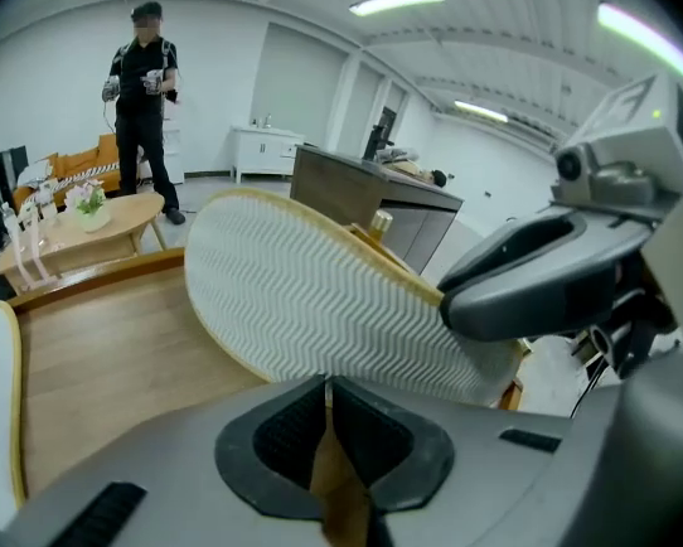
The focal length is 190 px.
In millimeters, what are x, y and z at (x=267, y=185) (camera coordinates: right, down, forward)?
(-1052, -1295, 2536)

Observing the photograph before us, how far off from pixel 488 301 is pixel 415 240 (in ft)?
2.720

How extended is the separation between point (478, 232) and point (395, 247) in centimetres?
122.5

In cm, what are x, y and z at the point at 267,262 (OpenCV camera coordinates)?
(-4.1, -0.6, 10.2)

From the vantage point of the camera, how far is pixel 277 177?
2.996 metres

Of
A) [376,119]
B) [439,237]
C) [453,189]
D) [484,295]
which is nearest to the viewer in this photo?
[484,295]

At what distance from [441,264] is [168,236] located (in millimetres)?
2362

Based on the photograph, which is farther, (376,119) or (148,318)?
(376,119)

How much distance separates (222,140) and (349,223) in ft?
9.597

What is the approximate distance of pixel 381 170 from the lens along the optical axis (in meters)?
0.506

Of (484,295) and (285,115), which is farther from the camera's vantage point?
(285,115)

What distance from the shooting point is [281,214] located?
0.100 m

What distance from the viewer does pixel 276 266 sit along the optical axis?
0.101m

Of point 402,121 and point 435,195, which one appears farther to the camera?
point 402,121

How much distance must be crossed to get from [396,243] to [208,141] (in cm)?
301.3

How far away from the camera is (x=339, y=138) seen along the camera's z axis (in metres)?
3.413

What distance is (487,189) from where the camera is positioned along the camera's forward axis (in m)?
4.001

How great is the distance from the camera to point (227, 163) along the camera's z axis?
241.4 centimetres

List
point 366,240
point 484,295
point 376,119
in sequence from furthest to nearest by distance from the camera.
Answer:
point 376,119 → point 366,240 → point 484,295

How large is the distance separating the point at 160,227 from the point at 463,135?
627.4cm

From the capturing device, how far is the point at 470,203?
4387mm

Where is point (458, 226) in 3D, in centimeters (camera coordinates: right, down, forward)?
(101.5, -41.8, 152.7)

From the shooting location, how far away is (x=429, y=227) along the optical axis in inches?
33.46
